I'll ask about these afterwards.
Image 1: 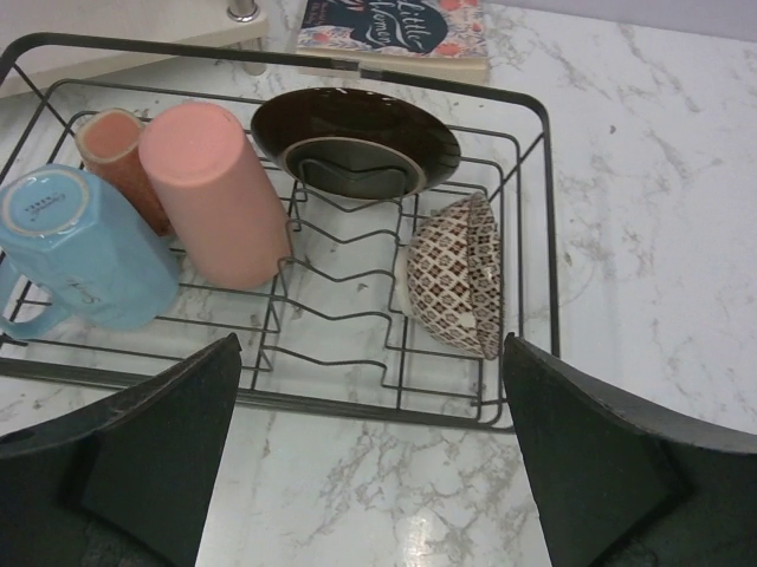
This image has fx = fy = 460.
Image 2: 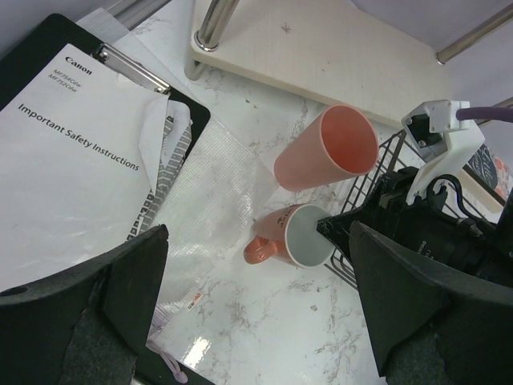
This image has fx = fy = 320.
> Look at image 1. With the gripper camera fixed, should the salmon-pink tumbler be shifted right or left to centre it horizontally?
right
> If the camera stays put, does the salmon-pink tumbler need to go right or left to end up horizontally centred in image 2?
left
